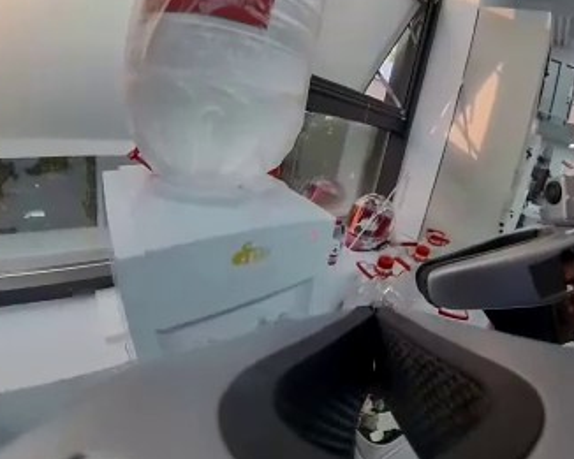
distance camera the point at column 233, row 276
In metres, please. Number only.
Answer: 0.329
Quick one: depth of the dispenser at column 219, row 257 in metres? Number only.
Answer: 0.306
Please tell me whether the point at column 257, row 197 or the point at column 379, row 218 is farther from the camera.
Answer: point at column 379, row 218
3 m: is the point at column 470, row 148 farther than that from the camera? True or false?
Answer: False.
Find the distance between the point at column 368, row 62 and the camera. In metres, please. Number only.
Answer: 1.128
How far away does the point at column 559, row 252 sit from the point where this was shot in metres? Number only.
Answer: 0.090
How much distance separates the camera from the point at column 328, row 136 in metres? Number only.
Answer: 1.358
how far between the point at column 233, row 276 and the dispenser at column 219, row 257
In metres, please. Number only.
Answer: 0.035
